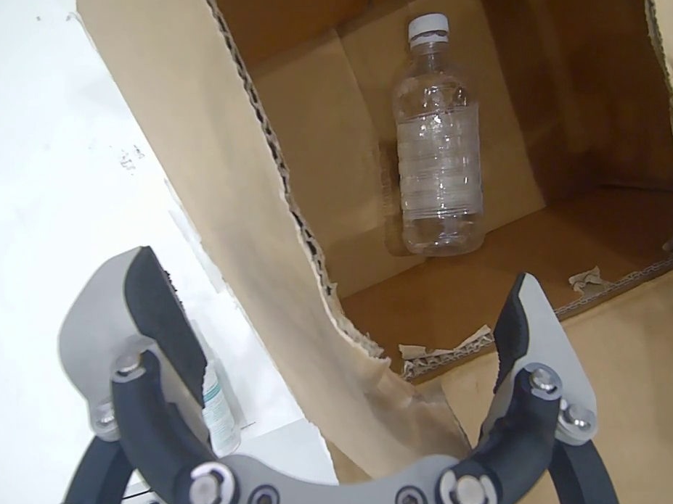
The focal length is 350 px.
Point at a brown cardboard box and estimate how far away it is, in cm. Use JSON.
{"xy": [602, 3], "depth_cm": 21.6}
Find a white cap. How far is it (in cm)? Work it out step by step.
Pixel: (431, 27)
Opposite edges: (408, 32), (448, 25)
Size in the image = √((448 - 408)² + (32 - 25)²) = 41 px
Real size ≈ 2.9 cm
Depth = focal length · real size / size in the image = 350 · 2.9 / 41 = 24.8 cm
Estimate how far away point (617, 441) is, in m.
0.159
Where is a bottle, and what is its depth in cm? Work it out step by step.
Pixel: (435, 107)
Opposite edges: (427, 14), (447, 254)
Size in the image = √((447 - 427)² + (254 - 14)²) = 241 px
Real size ≈ 18.0 cm
Depth = focal length · real size / size in the image = 350 · 18.0 / 241 = 26.1 cm
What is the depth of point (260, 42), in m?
0.252
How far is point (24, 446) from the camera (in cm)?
37.4
